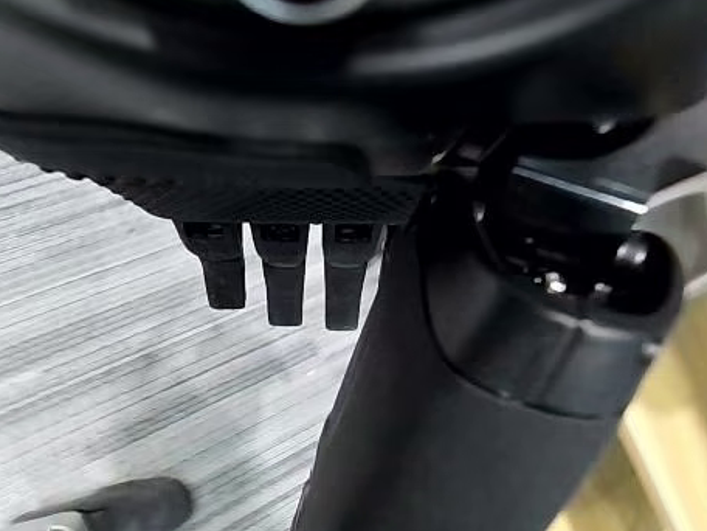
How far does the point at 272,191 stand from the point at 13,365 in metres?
0.55

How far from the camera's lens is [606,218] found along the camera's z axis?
0.06 m

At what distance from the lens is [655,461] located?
34.7 cm

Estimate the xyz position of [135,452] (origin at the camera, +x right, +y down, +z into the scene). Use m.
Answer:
(-0.241, 0.206, 0.493)

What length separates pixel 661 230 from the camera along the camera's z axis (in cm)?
36.3

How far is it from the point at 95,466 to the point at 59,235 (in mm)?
256

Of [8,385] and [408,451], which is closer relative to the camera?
[408,451]

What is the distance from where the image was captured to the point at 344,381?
0.07 m

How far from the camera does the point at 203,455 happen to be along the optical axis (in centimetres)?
51.3

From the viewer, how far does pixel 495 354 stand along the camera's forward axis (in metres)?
0.05

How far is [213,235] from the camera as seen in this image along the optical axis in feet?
0.40

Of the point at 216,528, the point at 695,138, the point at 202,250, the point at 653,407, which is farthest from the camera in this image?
the point at 216,528

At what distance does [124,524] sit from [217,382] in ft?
0.58

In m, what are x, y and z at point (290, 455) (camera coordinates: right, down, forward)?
(-0.075, 0.228, 0.544)

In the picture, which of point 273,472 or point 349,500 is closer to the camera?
point 349,500

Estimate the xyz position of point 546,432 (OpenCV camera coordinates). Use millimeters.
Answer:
(22, 19, 54)

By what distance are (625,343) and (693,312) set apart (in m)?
0.41

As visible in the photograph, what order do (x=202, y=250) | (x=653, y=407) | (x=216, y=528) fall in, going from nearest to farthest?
(x=202, y=250) → (x=653, y=407) → (x=216, y=528)

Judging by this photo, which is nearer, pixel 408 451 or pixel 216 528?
pixel 408 451

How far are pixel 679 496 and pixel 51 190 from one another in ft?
2.14

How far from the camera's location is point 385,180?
0.208ft

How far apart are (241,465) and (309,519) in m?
0.50

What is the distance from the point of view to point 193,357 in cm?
53.1
